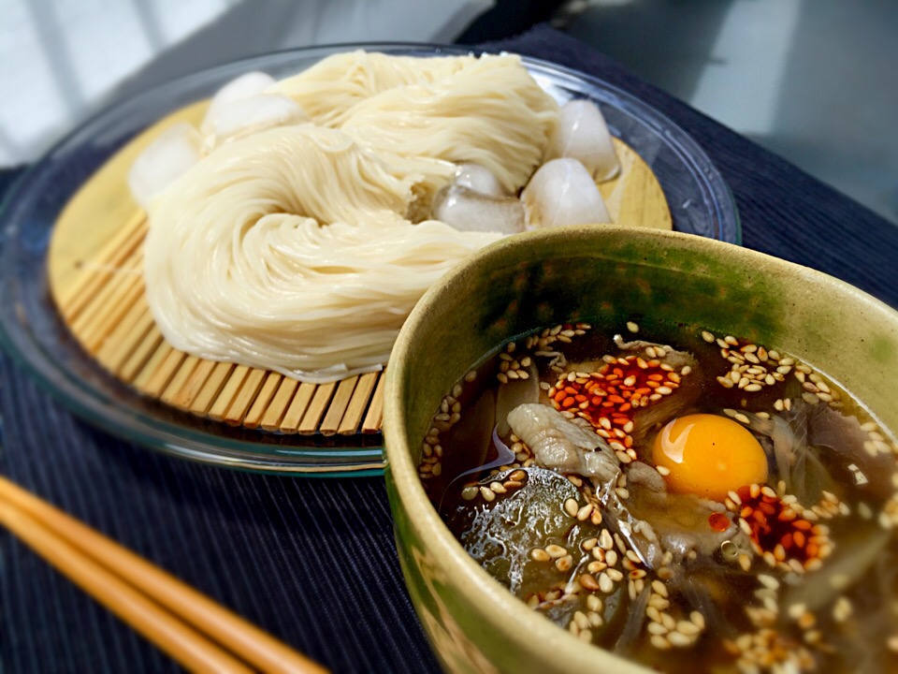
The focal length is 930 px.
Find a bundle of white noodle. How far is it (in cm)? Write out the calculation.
Location: (335, 212)
Edge pixels: (166, 336), (526, 72)
Apparent size = √((526 − 166)² + (336 − 72)²) = 446 px
Physical size ≈ 15.4 cm
Distance from the camera = focal length × physical size / apparent size = 930 × 15.4 / 446 = 32.1 cm
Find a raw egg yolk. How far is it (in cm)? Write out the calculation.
Location: (709, 456)
Edge pixels: (652, 446), (766, 465)
Apparent size = √((766 − 652)² + (465 − 446)²) = 116 px
Physical size ≈ 2.4 cm
Distance from the camera = focal length × physical size / apparent size = 930 × 2.4 / 116 = 19.2 cm
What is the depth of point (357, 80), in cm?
38.4
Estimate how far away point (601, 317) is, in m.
0.208
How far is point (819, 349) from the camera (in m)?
0.192
